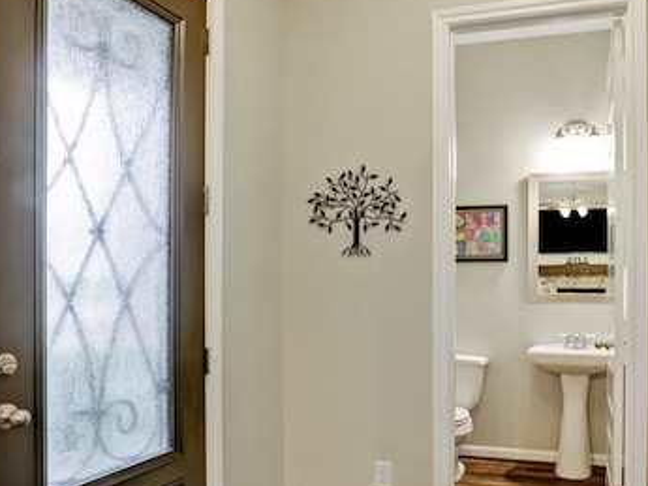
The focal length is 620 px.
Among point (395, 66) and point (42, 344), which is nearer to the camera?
point (42, 344)

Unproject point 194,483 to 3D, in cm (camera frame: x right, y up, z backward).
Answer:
(-46, -88, -230)

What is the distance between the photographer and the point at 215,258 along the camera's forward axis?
95.9 inches

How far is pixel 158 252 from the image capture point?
222 cm

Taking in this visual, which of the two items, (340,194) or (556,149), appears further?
(556,149)

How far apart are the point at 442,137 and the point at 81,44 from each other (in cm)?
135

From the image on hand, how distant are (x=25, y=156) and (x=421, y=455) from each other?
1842 millimetres

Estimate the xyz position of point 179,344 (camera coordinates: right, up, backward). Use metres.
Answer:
(-0.49, -0.36, -2.27)

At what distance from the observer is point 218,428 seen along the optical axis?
2395mm

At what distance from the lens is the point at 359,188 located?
275 centimetres

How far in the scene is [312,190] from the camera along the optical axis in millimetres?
2854

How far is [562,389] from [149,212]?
2652 mm

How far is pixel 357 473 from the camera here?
272cm

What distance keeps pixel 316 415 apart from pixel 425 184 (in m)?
1.16

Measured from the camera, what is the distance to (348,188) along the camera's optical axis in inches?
109

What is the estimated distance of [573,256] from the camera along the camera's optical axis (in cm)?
381

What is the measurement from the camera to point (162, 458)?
2158mm

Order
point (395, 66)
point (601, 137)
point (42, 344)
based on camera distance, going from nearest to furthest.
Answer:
point (42, 344), point (395, 66), point (601, 137)

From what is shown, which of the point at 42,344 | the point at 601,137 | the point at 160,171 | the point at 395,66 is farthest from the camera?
the point at 601,137

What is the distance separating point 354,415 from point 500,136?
226 cm

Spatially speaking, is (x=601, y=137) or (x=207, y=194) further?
(x=601, y=137)

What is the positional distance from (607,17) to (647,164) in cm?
64

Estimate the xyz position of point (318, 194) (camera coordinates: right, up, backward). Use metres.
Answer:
(-0.01, 0.22, -2.84)
